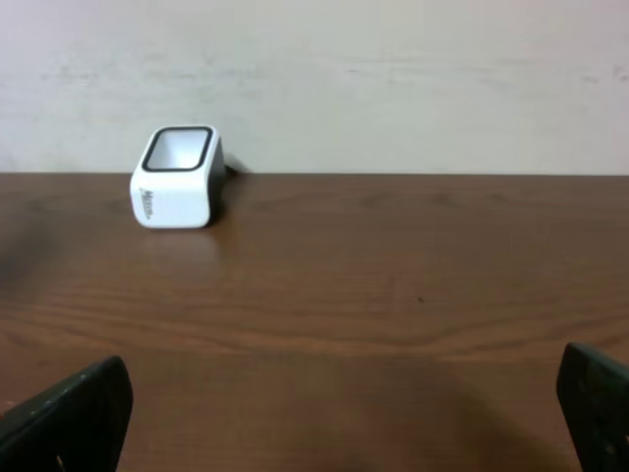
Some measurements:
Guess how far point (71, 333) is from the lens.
Roughly 35.9 cm.
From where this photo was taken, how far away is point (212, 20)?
Approximately 52.7 cm.
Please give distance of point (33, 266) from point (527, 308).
Roughly 47.8 cm.
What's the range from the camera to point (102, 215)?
The camera is 53.8 cm from point (102, 215).
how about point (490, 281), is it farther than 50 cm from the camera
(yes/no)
No
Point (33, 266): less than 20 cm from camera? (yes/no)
No
